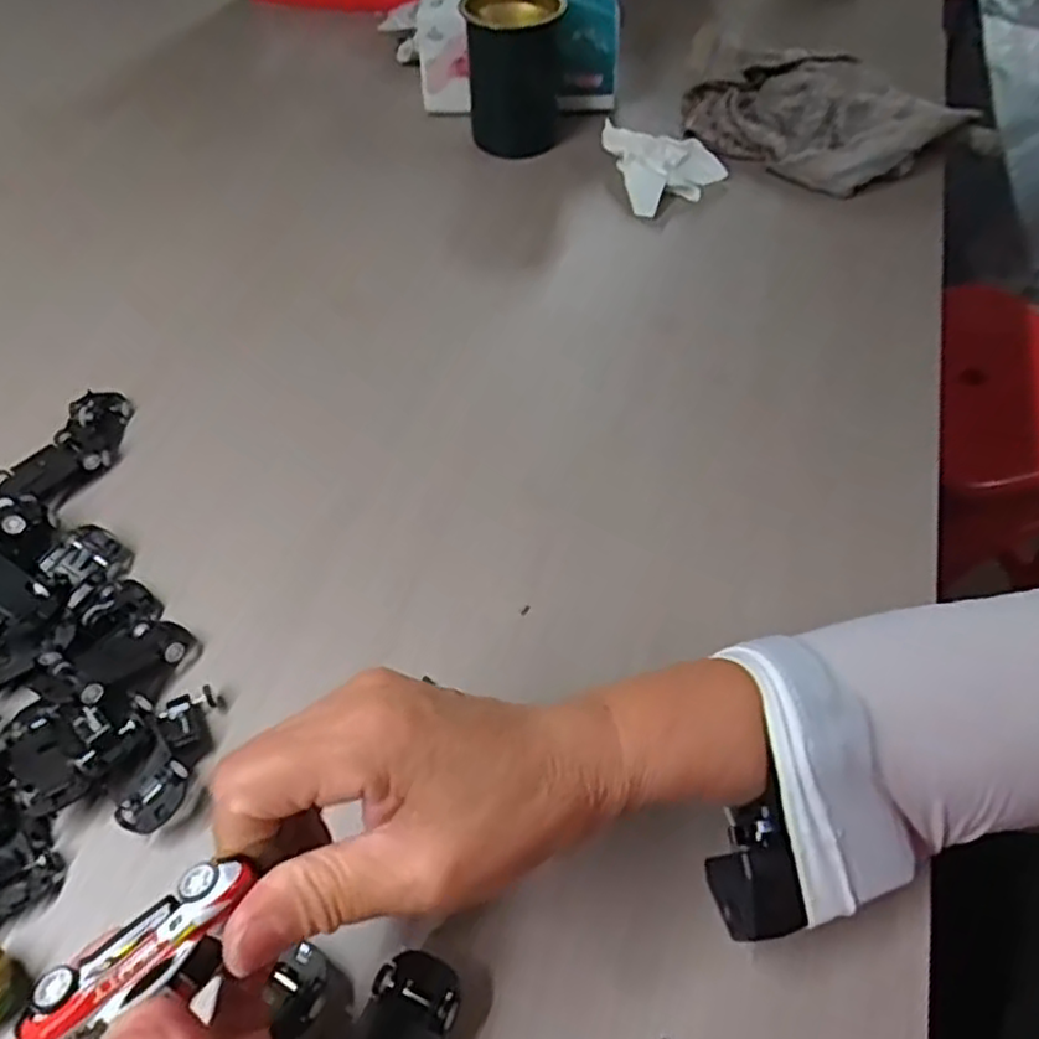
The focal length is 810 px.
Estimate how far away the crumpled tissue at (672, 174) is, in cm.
62.1
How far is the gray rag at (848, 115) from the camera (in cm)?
62.9
